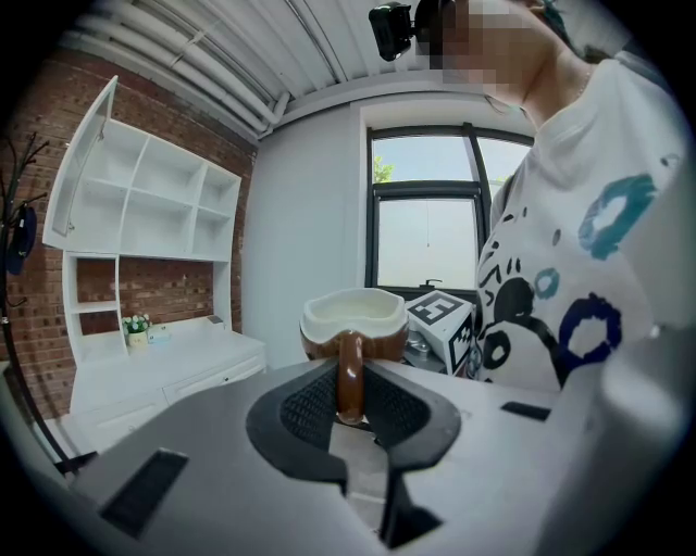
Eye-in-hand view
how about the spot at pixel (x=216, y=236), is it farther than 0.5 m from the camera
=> Yes.
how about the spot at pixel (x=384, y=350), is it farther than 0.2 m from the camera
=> No.
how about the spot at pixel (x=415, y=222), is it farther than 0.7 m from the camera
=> Yes.
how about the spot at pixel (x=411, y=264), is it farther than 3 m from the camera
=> No.
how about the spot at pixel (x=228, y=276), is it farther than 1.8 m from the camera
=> No.
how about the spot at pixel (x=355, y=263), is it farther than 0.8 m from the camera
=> Yes.
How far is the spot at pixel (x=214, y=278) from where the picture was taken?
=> 1.096 m.
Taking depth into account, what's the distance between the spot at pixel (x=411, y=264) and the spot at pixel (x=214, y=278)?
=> Somewhere around 1.573 m.
